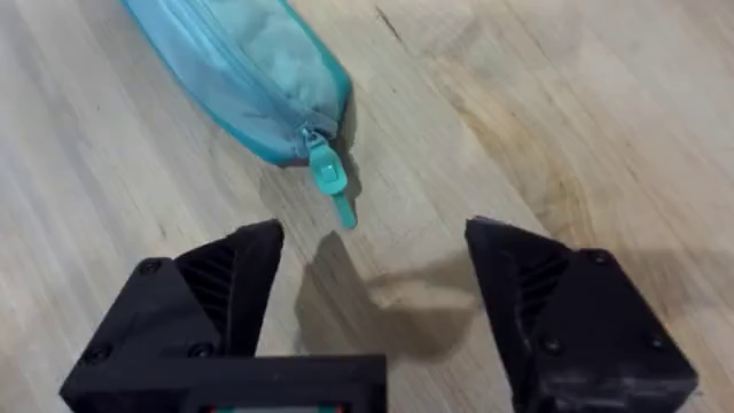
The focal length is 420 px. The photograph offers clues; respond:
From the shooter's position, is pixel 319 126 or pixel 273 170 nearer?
pixel 319 126

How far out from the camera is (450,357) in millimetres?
247

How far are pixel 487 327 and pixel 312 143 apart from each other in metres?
0.146

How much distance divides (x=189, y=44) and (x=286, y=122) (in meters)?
0.061

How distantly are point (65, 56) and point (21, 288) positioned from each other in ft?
0.594

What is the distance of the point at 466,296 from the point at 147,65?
0.279 metres

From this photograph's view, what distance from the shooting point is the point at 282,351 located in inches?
10.58

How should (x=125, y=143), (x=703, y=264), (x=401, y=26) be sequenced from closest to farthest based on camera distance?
(x=703, y=264), (x=401, y=26), (x=125, y=143)

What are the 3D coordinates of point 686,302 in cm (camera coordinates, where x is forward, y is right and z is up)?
(22.5, 16.9, -5.5)

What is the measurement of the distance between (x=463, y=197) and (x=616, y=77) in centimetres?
11.1

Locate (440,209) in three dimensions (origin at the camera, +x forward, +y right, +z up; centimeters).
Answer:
(25.6, 4.2, -0.5)

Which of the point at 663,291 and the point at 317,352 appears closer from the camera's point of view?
the point at 663,291

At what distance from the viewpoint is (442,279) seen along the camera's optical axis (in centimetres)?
25.2

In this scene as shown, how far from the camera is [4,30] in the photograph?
13.44 inches

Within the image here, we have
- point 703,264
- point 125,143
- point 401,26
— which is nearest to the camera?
point 703,264

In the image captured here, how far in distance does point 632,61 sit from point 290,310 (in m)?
0.254

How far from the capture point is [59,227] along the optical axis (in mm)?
314

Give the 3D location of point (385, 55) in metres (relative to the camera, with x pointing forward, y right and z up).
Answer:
(0.272, 0.009, 0.094)

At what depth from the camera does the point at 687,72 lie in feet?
0.771

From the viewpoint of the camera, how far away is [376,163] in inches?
10.51

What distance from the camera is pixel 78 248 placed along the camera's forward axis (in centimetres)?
30.8

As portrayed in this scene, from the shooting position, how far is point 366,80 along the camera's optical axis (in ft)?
0.896

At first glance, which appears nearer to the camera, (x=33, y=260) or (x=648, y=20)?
(x=648, y=20)
